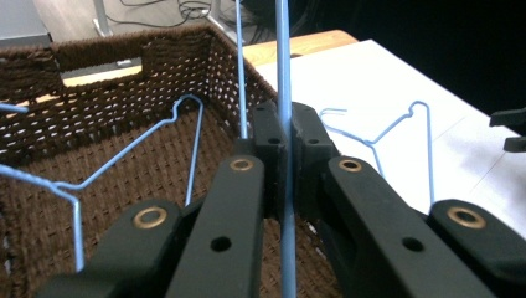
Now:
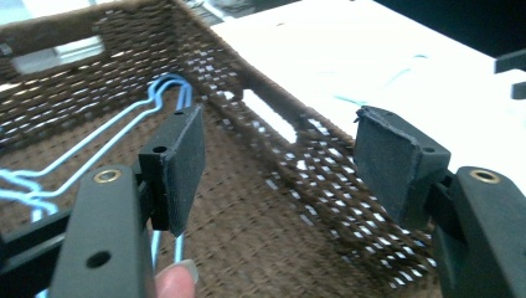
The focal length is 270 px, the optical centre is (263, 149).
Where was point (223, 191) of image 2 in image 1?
hidden
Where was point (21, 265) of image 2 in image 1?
on the gripper
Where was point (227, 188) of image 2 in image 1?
hidden
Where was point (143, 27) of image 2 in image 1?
[181, 53]
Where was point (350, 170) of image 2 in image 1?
hidden
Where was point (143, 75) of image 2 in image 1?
[170, 95]
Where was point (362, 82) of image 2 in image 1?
[369, 122]
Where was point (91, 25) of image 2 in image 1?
[138, 48]
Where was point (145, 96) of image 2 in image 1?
[170, 114]
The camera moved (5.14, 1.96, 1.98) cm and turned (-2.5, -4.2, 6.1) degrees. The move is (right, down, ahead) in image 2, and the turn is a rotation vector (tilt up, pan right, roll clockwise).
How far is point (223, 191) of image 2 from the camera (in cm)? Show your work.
Match in image 1: hidden, so can't triangulate
Depth by eye ≈ 28.2 cm
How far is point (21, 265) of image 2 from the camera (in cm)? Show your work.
Match in image 1: it moves with the camera, so can't triangulate
Depth by eye ≈ 6.0 cm
